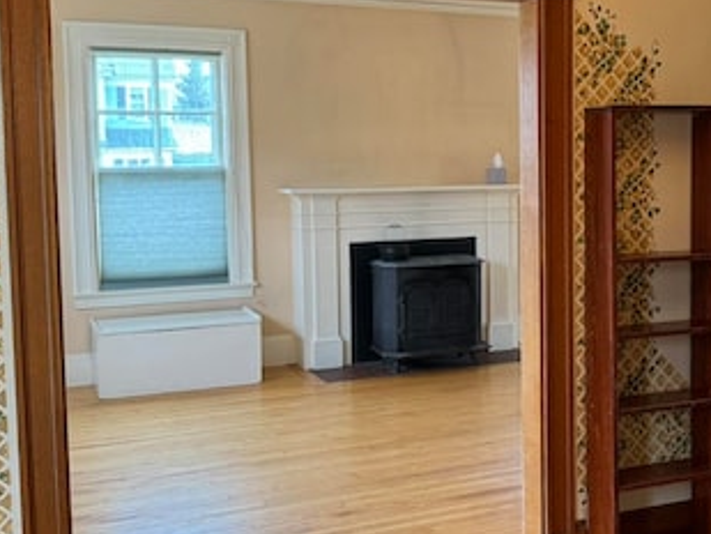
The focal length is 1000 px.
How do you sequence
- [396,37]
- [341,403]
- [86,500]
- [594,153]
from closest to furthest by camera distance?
1. [594,153]
2. [86,500]
3. [341,403]
4. [396,37]

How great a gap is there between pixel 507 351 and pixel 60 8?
4.01 metres

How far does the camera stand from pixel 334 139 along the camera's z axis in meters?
7.52

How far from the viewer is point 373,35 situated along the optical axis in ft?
24.7

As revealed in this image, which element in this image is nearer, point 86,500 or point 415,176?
point 86,500

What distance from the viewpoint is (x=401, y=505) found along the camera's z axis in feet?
14.8

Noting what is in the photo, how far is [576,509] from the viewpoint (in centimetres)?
360

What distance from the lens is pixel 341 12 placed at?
7426 millimetres

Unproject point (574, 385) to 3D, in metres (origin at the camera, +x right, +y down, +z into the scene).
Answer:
(0.78, 0.43, 3.55)

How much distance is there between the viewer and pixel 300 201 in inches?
287

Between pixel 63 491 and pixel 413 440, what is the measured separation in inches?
107

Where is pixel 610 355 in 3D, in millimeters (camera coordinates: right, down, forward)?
(882, 308, 3405)

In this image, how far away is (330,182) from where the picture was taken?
7540mm

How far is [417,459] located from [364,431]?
616 mm

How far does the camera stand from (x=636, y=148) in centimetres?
356

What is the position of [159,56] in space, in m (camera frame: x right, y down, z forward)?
(-1.32, -1.45, 7.13)

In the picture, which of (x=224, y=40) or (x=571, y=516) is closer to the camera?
(x=571, y=516)

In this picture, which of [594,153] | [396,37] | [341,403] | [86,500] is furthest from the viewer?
[396,37]

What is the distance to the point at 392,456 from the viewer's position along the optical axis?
523cm

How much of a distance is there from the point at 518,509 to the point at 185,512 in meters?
1.46

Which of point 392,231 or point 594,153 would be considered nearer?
point 594,153

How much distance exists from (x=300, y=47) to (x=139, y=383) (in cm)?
260

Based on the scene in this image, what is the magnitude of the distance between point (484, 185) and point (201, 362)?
2561 mm
